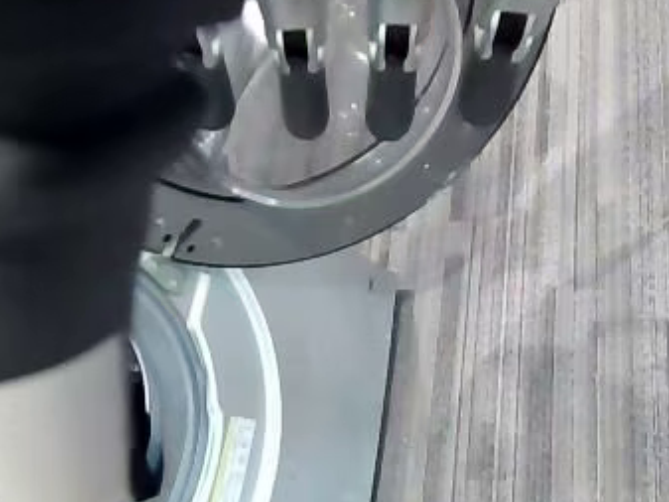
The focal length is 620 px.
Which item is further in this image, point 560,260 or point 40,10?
point 560,260

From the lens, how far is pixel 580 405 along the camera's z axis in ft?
1.826

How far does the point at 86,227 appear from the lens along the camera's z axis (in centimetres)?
6.5

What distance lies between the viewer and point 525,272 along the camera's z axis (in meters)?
0.650

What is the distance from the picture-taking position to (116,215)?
0.067m

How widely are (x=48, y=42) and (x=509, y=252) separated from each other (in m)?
0.656

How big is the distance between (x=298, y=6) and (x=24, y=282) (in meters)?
0.108

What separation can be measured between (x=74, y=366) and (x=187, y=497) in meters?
0.496

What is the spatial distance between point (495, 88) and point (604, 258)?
19.30 inches

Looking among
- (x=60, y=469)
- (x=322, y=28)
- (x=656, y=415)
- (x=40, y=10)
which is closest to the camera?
(x=40, y=10)

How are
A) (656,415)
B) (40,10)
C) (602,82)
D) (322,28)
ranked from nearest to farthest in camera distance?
(40,10), (322,28), (656,415), (602,82)

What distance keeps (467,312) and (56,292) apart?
644 millimetres

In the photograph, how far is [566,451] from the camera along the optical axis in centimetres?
55.0

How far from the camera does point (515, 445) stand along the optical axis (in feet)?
1.926

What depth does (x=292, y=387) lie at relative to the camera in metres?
0.604

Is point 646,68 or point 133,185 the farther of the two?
point 646,68

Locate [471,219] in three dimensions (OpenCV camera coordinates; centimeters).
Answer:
(16.3, -3.8, 72.6)

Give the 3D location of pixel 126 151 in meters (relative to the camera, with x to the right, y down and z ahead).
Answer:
(-0.021, -0.010, 0.064)

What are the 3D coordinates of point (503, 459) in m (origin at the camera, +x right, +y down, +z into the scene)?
(0.165, 0.203, 0.590)

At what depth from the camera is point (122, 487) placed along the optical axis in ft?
0.285

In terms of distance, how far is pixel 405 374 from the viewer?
70.8 centimetres

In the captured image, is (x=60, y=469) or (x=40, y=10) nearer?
(x=40, y=10)

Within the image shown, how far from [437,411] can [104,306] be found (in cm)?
62.8
